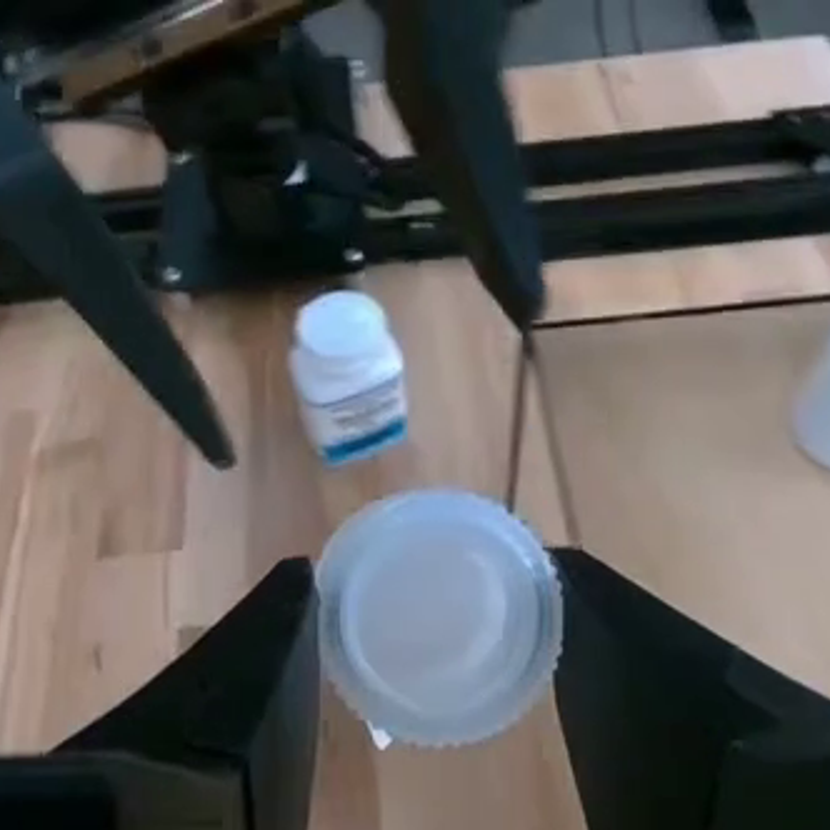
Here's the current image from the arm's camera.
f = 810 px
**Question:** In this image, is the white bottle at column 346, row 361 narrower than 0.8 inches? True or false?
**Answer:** False.

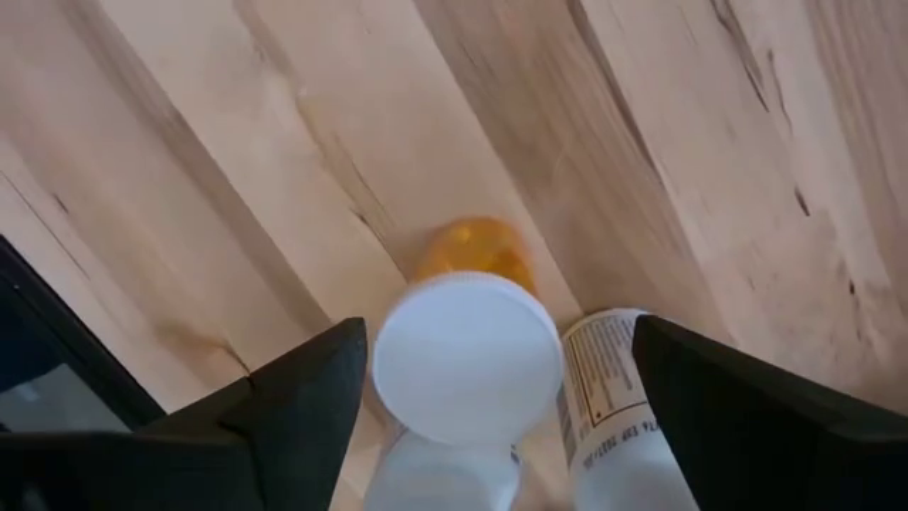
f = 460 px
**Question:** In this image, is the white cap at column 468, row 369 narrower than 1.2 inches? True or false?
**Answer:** False.

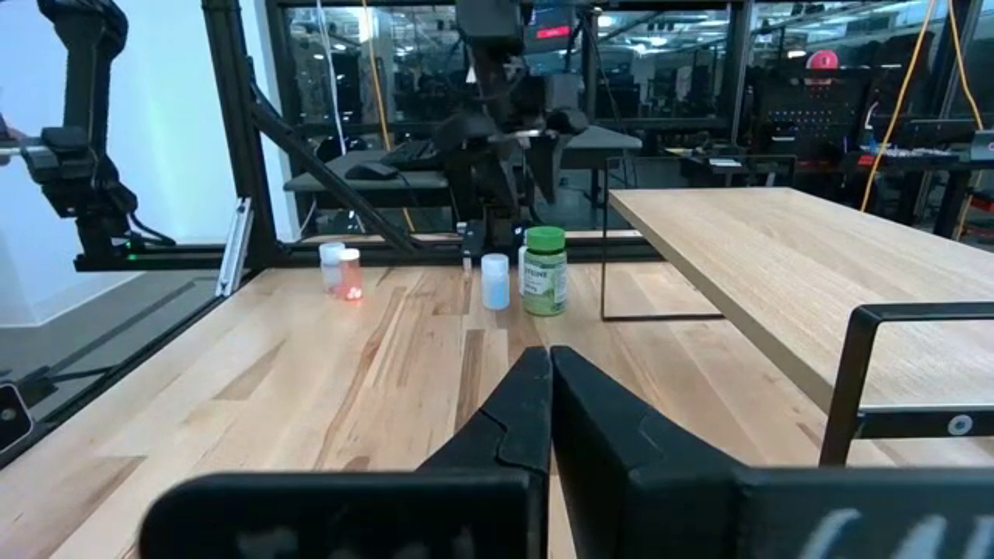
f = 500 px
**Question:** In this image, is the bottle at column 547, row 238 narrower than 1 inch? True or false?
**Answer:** False.

